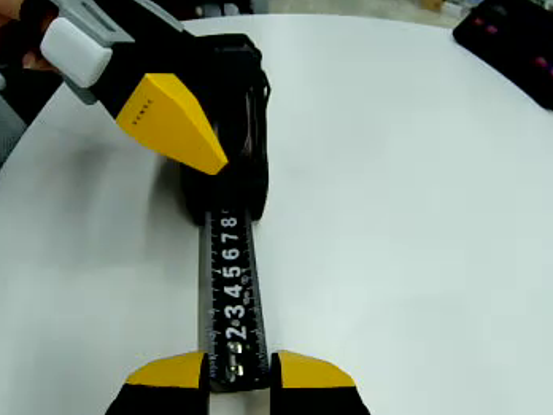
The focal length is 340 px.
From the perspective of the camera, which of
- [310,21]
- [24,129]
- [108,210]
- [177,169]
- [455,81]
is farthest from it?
[310,21]

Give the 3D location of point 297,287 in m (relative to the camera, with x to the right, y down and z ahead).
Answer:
(0.011, 0.040, 0.166)

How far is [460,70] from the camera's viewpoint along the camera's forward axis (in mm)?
369

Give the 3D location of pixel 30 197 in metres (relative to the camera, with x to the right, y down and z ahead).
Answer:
(-0.181, -0.004, 0.202)

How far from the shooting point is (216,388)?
0.11 meters

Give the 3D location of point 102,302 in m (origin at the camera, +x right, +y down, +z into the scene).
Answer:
(-0.088, 0.051, 0.152)

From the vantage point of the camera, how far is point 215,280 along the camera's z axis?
145 mm

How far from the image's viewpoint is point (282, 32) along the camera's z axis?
0.43 meters

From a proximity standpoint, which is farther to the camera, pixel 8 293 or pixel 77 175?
pixel 77 175

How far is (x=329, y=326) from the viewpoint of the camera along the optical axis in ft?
0.50

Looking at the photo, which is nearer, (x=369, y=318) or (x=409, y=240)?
(x=369, y=318)

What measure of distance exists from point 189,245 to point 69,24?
0.424 feet

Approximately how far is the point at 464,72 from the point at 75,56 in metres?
0.43

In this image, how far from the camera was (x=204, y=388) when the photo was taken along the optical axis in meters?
0.08

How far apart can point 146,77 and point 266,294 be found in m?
0.12

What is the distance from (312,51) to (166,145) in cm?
30.2

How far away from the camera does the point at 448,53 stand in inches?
16.28

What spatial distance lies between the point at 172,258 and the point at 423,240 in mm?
144

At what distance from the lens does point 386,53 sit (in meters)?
0.39

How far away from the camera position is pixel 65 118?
0.910 feet

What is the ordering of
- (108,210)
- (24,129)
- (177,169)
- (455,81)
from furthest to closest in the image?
1. (455,81)
2. (24,129)
3. (177,169)
4. (108,210)

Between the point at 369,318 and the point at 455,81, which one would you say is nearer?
the point at 369,318

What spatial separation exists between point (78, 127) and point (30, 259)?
0.491 ft
